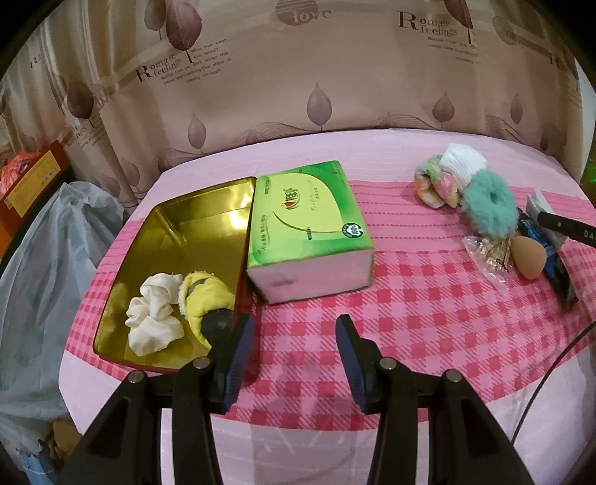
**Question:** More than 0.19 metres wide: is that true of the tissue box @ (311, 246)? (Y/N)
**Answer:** N.

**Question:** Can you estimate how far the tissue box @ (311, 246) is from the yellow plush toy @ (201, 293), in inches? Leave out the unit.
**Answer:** 4.1

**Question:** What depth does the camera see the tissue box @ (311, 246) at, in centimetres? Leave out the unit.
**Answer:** 16.3

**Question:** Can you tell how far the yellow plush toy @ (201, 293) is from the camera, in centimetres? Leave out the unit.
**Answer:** 18.9

